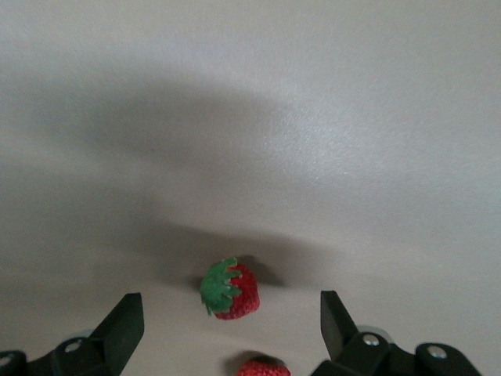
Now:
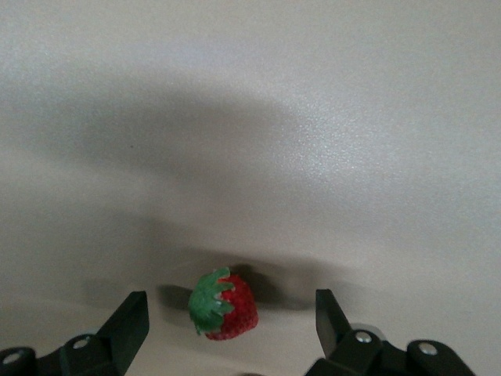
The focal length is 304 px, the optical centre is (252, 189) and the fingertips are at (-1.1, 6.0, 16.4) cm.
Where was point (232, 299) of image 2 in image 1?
[239, 285]
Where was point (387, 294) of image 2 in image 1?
[378, 282]
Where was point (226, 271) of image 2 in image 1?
[234, 260]
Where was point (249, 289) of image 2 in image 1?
[253, 275]
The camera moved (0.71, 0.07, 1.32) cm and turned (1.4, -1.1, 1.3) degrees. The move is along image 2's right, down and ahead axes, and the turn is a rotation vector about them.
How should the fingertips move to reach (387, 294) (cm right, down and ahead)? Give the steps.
In image 1: (378, 282)
Lens distortion: small
With the camera's turn undone = (378, 282) rotated by (-1.4, 1.1, -1.3) degrees = (388, 288)
Parallax in y = 288 - 294 = -6 px, too small to triangulate
Depth by eye ≈ 16.1 cm
Right of the camera = (x - centre x) * depth / focal length = (387 - 252) * 16.1 / 304 = 7.1 cm
Down from the camera = (y - centre y) * depth / focal length = (294 - 189) * 16.1 / 304 = 5.6 cm
From the fingertips = (right, down, depth) - fingertips = (7.1, 5.6, 16.1) - (-1.1, 6.0, 16.4) = (8.2, -0.4, -0.3) cm
Between the fingers? no
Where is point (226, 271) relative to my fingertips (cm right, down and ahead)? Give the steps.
In image 1: (234, 260)
Lens distortion: small
With the camera's turn undone = (234, 260) rotated by (-1.4, 1.1, -1.3) degrees = (241, 268)
Parallax in x = 241 - 226 = 15 px
Pixels from centre = 241 - 252 = -11 px
Depth = (focal length * move right - pixels from centre * move ahead) / parallax = (304 * 0.71 - (-11) * 1.32) / 15 = (215.84 - (-14.52)) / 15 = 230.36 / 15 = 15.4 cm
Right of the camera = (x - centre x) * depth / focal length = (226 - 252) * 15.4 / 304 = -1.3 cm
Down from the camera = (y - centre y) * depth / focal length = (271 - 189) * 15.4 / 304 = 4.2 cm
From the fingertips = (right, down, depth) - fingertips = (-1.3, 4.2, 15.4) - (-1.1, 6.0, 16.4) = (-0.2, -1.8, -1.0) cm
Between the fingers? no
